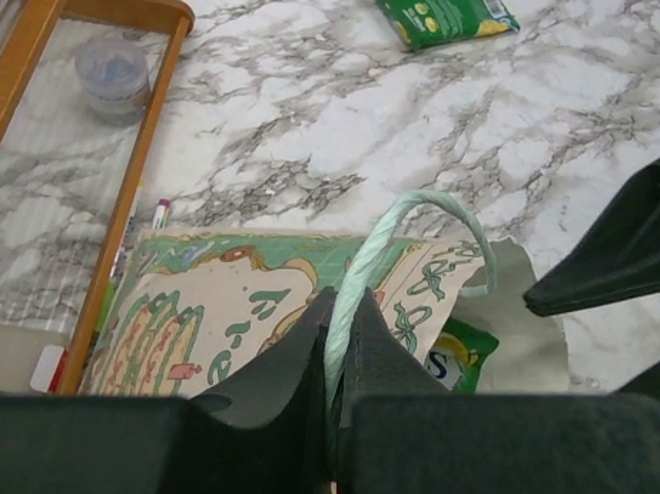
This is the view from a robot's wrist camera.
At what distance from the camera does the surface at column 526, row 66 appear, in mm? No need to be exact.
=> 624 mm
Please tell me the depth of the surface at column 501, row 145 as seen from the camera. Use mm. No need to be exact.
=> 573 mm
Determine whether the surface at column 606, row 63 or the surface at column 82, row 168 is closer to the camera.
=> The surface at column 82, row 168
